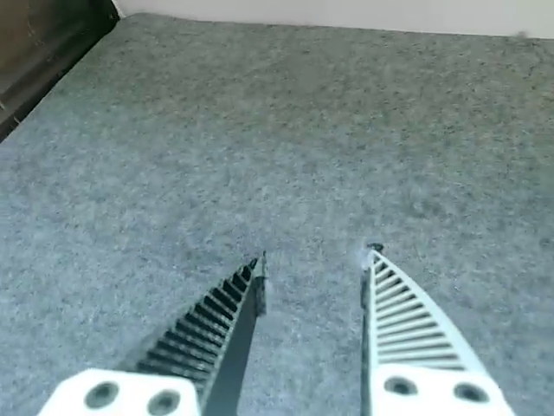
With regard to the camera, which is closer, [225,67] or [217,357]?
[217,357]

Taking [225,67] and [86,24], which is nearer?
[225,67]

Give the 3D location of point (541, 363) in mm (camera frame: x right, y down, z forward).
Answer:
(139, 82, 205)

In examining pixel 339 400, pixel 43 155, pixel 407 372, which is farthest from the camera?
pixel 43 155

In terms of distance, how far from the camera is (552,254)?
236 mm

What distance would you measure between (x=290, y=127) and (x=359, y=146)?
6.4cm

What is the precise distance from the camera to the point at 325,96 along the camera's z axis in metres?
0.35

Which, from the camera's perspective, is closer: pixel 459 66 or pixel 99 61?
pixel 459 66

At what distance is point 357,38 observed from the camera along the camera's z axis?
0.39m

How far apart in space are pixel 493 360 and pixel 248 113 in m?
0.27

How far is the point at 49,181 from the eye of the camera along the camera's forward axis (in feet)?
1.18

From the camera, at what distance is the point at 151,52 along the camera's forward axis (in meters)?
0.45

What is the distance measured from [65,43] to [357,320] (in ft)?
1.51

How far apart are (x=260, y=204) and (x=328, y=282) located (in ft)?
0.27

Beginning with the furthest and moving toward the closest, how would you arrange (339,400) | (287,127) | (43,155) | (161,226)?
1. (43,155)
2. (287,127)
3. (161,226)
4. (339,400)

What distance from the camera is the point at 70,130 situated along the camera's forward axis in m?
0.40

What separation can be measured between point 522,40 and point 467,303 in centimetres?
26.1

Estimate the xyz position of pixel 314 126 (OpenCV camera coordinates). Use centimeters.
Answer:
(3.2, -6.9, 33.6)

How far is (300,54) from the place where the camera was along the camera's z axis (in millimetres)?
397

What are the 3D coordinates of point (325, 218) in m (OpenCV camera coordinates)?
(0.035, 0.008, 0.282)

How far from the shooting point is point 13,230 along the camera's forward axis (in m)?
0.33

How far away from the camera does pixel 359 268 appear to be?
25.5 cm

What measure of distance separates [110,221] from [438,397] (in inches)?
11.73
